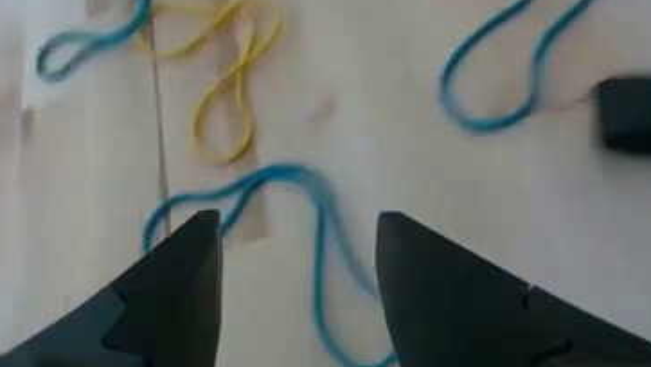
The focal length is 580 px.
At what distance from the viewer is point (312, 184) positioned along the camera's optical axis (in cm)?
22.8

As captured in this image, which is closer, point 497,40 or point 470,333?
point 470,333

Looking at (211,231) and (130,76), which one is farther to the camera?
(130,76)

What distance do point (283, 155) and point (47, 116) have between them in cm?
14.1

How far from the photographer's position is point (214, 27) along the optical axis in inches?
10.71

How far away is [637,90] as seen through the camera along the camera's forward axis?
0.18 m

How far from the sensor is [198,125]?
255 millimetres

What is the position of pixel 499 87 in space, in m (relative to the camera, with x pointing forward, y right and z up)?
(0.217, 0.061, 0.035)

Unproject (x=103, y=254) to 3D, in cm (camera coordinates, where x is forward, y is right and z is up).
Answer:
(24.8, -9.7, -3.1)

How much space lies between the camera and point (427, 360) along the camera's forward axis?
8.8 cm

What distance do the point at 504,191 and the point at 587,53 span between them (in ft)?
0.19

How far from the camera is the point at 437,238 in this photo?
0.10 meters

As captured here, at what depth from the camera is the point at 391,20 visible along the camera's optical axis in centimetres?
24.2

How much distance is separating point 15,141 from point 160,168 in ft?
0.33

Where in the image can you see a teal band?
(279, 223)

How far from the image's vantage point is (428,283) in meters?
0.09

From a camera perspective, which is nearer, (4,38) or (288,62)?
(288,62)

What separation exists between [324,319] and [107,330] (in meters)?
0.15
